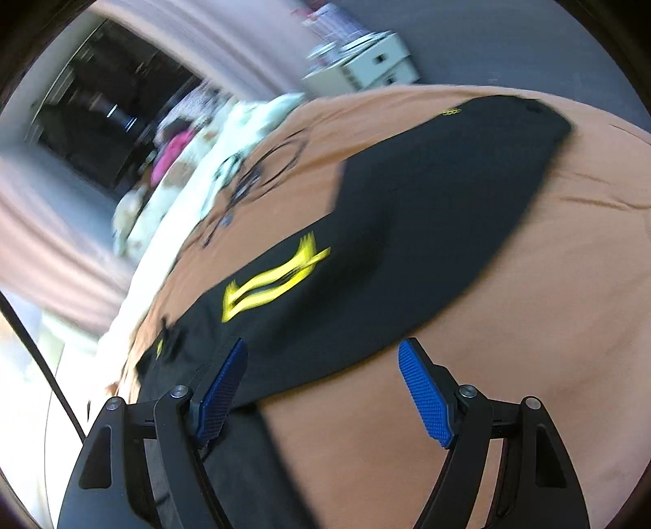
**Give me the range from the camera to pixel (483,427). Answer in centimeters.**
Estimated at 5.3 cm.

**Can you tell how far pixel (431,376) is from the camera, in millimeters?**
About 81 mm from the camera.

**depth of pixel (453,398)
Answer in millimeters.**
Maybe 69 mm.

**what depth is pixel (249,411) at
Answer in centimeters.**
21.3 cm.

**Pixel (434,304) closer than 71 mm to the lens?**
no

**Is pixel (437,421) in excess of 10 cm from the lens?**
no

